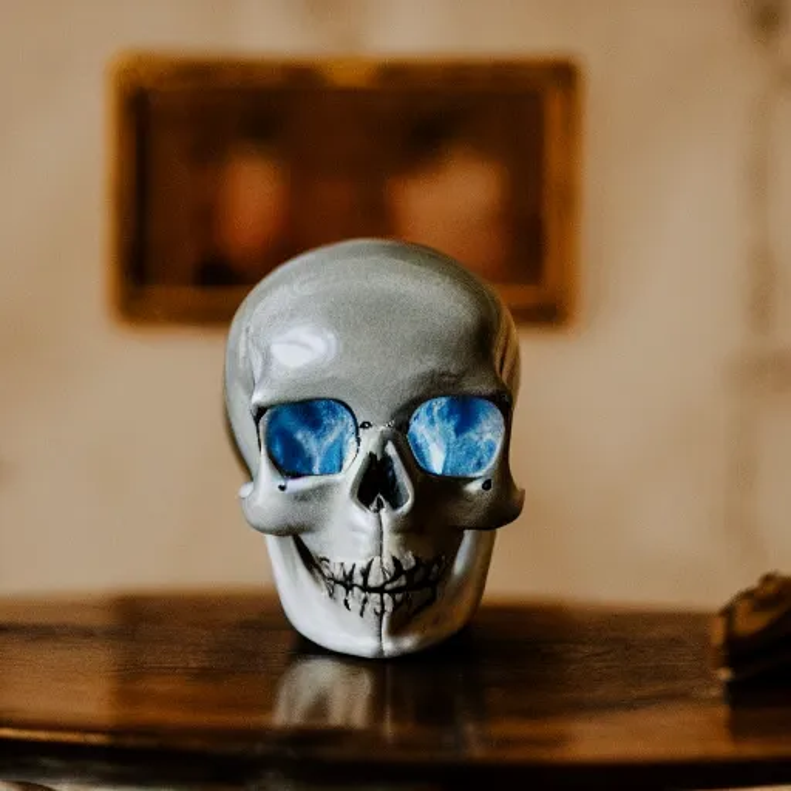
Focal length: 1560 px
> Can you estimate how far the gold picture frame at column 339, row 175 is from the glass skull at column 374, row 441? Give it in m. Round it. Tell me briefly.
~0.6 m
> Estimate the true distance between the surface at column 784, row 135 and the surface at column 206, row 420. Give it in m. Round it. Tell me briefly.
approx 0.5 m
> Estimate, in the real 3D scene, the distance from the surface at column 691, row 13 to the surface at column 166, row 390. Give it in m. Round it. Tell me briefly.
Around 0.5 m.
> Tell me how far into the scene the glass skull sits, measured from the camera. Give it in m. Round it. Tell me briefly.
0.7 m from the camera.
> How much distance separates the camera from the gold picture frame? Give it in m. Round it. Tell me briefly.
Looks like 1.3 m.
